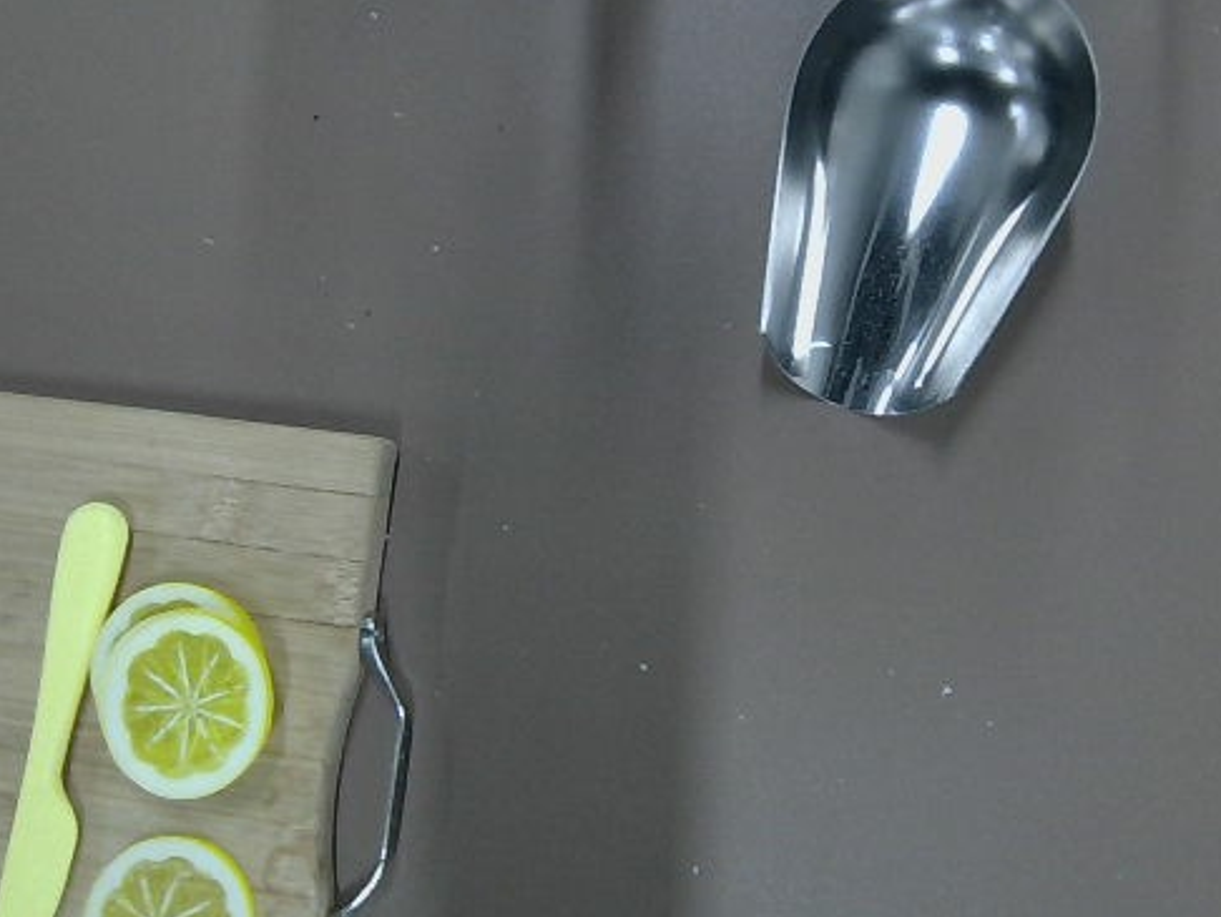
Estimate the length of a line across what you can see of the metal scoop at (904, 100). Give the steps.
True size ≈ 9.5 cm
Opposite edges: (797, 79), (1090, 138)
Size in the image = sqrt((1090 - 797)^2 + (138 - 79)^2) = 299 px
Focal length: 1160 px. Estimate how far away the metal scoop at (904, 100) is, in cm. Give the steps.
Distance = focal length * true size / size in the image = 1160 * 9.5 / 299 = 36.9 cm
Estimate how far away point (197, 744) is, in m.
0.38
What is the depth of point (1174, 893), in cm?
37.9
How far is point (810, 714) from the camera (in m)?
0.40
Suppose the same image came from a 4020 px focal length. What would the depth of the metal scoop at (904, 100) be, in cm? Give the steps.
Distance = focal length * true size / size in the image = 4020 * 9.5 / 299 = 127.7 cm
